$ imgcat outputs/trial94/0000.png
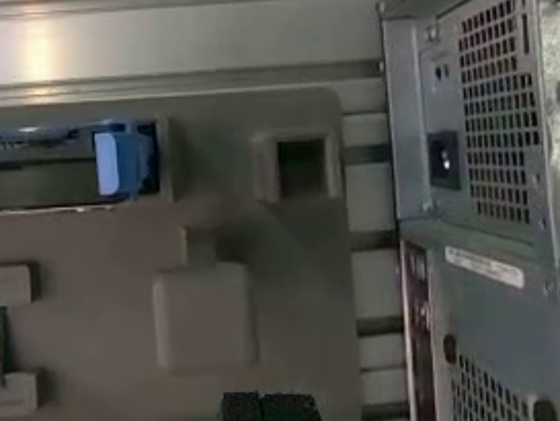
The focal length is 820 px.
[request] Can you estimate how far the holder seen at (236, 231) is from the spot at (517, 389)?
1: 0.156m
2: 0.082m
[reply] 1
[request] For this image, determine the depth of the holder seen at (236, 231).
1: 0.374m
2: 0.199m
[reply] 1
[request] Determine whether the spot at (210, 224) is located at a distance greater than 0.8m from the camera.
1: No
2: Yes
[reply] 1
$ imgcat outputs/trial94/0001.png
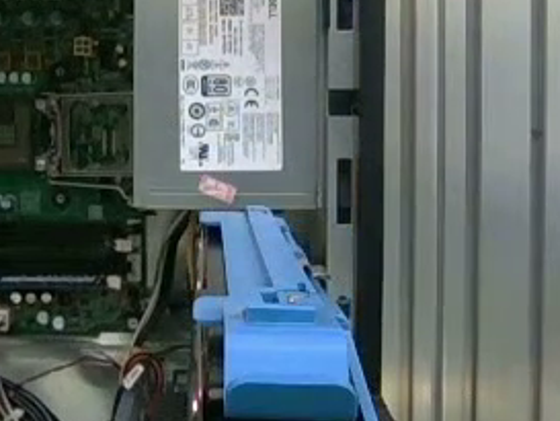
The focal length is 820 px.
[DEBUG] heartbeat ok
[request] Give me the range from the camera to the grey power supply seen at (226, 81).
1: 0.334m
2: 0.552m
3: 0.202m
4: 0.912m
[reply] 1
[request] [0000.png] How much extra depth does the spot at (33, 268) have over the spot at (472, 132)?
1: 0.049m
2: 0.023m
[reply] 1
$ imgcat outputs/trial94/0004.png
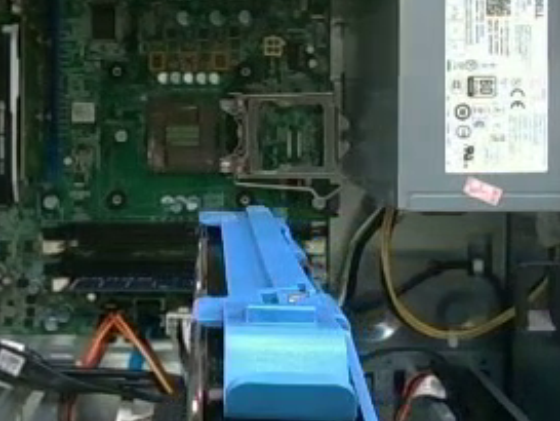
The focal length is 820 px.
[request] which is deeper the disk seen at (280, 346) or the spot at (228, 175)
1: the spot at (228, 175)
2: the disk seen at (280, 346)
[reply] 1
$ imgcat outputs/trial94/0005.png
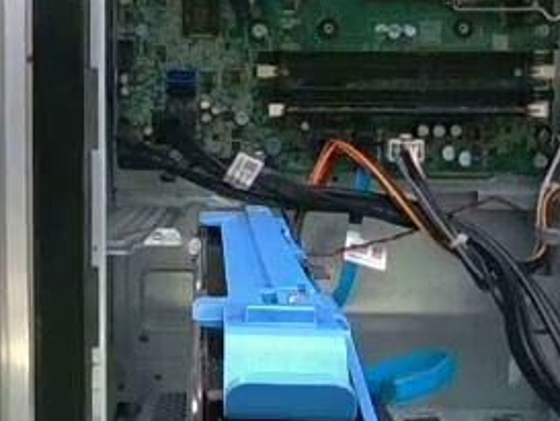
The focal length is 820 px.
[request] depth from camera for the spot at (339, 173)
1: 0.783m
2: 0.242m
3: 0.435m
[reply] 3
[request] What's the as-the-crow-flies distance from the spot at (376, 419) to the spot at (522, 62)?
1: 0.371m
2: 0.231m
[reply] 1
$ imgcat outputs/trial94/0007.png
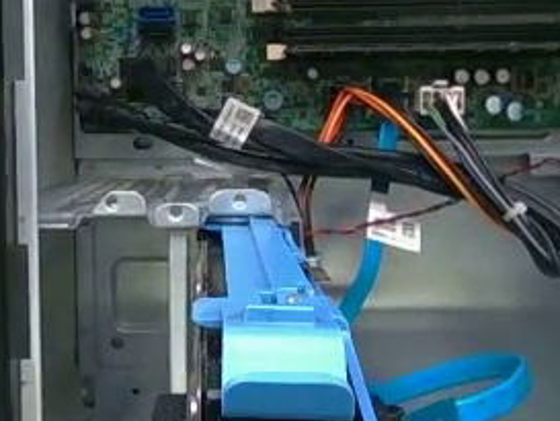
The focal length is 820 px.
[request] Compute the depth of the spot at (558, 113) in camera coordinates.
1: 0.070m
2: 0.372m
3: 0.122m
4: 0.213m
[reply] 2
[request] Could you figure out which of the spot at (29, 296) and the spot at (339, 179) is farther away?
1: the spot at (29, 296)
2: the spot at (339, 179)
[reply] 2
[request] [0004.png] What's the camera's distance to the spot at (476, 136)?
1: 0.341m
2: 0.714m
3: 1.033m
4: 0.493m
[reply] 1
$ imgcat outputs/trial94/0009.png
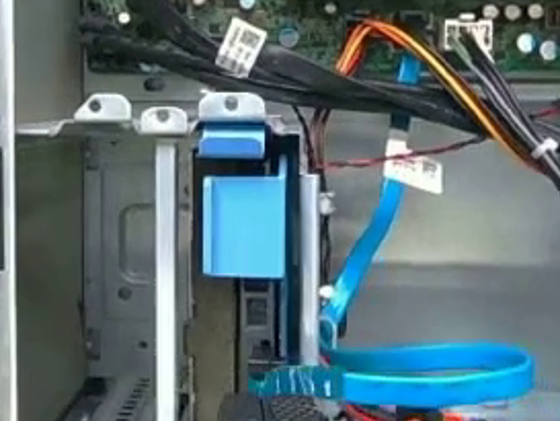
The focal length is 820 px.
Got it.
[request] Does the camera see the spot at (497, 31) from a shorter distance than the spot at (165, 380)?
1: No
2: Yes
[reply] 1
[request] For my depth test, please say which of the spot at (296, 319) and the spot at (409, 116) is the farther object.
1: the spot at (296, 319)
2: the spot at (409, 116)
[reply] 2
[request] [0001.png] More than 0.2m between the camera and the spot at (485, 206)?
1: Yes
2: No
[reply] 1
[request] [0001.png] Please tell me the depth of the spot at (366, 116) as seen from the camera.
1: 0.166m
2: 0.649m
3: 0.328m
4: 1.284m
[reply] 3
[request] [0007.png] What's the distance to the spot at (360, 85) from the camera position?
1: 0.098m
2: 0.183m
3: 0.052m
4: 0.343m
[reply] 4
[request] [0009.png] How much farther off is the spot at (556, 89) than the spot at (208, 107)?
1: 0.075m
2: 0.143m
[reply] 2
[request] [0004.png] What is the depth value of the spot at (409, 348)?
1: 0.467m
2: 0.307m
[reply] 1
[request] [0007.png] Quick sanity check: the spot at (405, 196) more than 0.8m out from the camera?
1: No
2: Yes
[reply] 1
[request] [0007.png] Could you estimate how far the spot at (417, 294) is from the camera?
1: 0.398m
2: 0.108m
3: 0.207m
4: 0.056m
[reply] 1
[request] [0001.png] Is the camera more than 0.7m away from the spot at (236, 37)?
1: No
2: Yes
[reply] 1
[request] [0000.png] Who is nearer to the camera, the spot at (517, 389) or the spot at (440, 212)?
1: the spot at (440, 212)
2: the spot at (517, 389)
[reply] 2
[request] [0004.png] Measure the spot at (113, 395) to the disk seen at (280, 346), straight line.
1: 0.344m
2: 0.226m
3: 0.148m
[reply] 1
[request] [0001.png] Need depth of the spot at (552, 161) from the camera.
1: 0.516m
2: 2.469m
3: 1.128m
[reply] 1
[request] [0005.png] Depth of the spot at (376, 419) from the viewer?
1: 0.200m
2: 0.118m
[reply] 2
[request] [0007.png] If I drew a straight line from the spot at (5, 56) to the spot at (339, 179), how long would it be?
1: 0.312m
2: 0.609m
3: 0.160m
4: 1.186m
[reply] 3
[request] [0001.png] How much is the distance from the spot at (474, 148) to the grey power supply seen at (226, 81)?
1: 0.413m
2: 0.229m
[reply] 2
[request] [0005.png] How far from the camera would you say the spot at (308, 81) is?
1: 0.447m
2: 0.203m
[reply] 1
